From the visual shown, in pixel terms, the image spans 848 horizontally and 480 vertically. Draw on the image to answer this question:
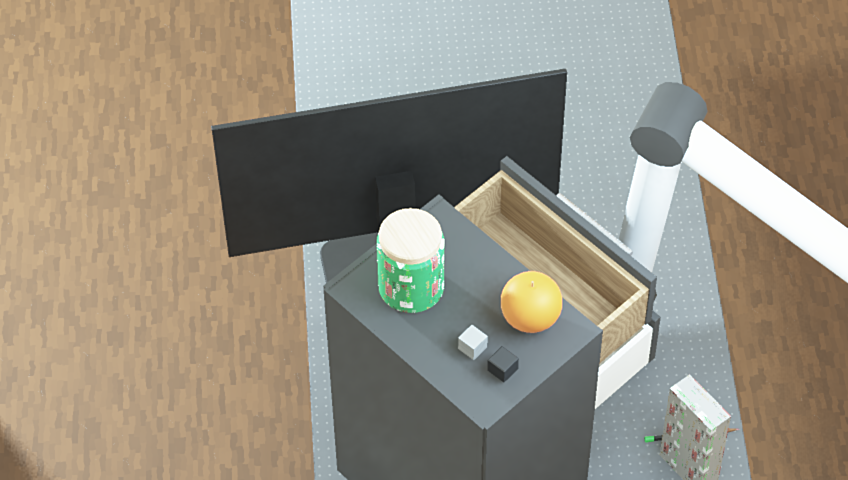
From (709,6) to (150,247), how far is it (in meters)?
1.325

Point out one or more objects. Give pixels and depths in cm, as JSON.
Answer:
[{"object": "jar", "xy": [410, 260], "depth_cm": 293.3}, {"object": "cube", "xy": [472, 342], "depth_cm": 297.5}]

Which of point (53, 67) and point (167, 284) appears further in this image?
point (53, 67)

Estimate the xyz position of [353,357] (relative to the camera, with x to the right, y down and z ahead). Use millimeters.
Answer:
(-95, 158, 3122)

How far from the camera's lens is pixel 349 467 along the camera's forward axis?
11.168 feet

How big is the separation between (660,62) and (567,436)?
0.946m

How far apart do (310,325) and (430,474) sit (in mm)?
506

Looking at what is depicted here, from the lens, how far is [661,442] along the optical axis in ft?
11.263

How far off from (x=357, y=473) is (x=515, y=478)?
13.89 inches

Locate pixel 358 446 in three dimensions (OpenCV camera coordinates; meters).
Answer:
(-0.094, 0.296, 3.320)

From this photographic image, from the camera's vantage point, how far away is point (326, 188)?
3418 millimetres

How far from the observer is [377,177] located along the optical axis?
3415 millimetres

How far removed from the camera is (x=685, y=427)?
10.936ft

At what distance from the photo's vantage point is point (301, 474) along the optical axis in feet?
14.308

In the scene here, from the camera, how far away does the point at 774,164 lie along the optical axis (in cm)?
477.0

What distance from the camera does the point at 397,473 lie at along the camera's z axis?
10.712ft

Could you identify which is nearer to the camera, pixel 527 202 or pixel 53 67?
pixel 527 202

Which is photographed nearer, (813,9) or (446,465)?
(446,465)
